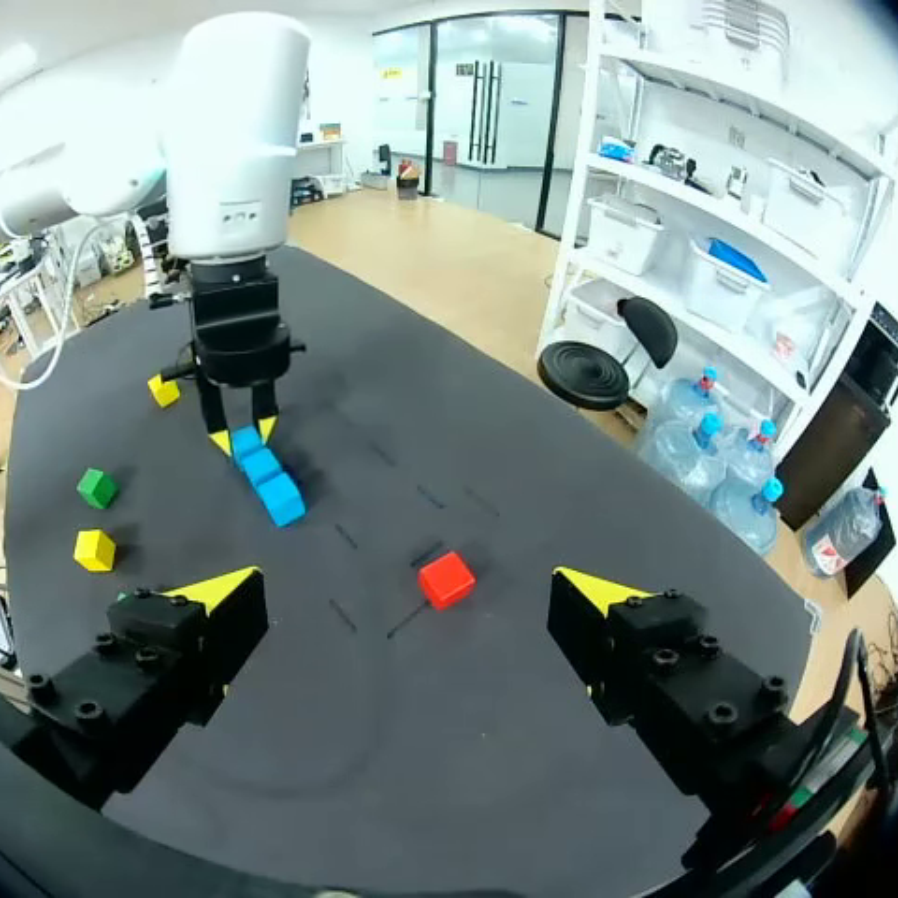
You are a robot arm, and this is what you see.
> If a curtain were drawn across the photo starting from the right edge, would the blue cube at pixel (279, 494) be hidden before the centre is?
No.
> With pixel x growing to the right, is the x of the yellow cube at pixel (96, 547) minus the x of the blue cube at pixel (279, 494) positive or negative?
Negative.
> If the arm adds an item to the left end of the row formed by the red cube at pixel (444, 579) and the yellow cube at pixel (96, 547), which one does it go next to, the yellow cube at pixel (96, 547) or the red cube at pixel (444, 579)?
The yellow cube.
